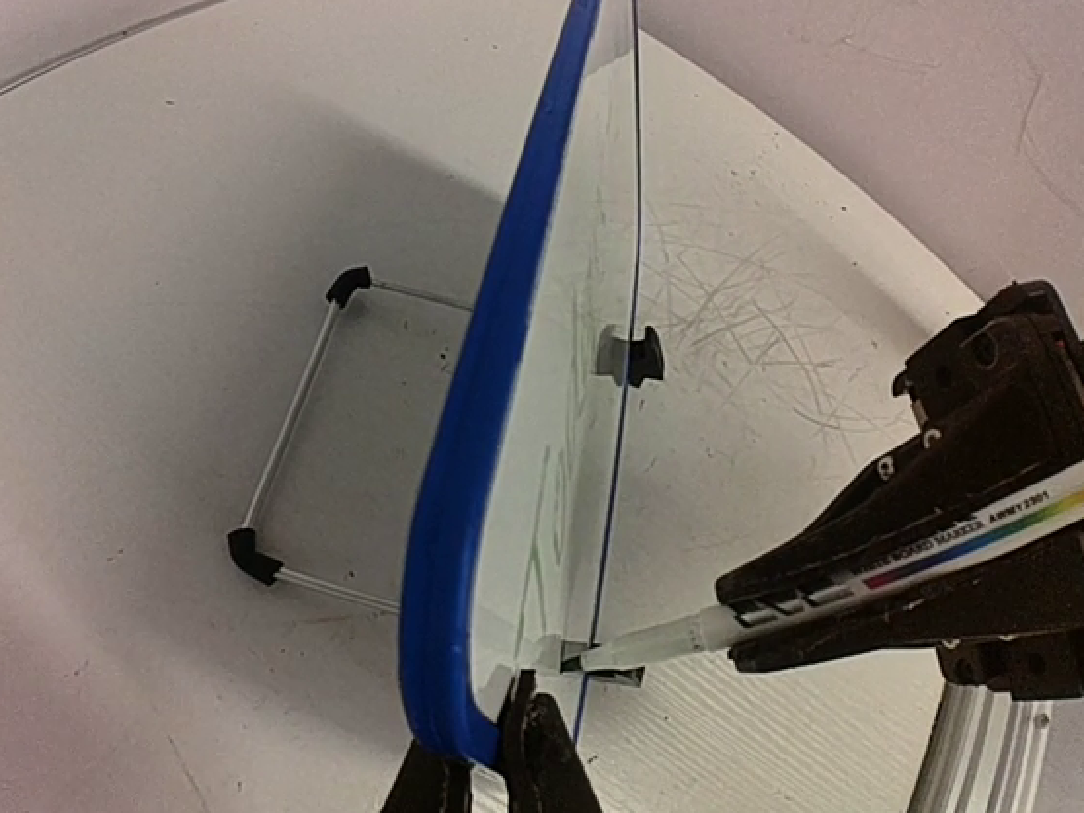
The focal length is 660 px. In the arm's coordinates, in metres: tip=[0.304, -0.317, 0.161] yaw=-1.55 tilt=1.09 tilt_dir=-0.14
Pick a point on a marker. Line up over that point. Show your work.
Marker: at (1026, 509)
Going straight down, the gripper lands at: (374, 759)
Offset right in the image ≈ 0.099 m
Offset up in the image ≈ 0.026 m
Image right, in the arm's axes = (cos(yaw), sin(yaw)) = (cos(-1.55), sin(-1.55)) = (0.021, -1.000)
Image up, in the arm's axes = (-sin(yaw), cos(yaw)) = (1.000, 0.021)
Move = offset right × image right + offset up × image up = 0.099 × (0.021, -1.000) + 0.026 × (1.000, 0.021) = (0.028, -0.098) m
Goal = tip + move = (0.304, -0.317) + (0.028, -0.098) = (0.332, -0.415) m
Distance to move = √(0.028² + (-0.098)²) = 0.102 m
Lined up before moving (within 0.02 m)? 0.102 ≥ 0.02, so no
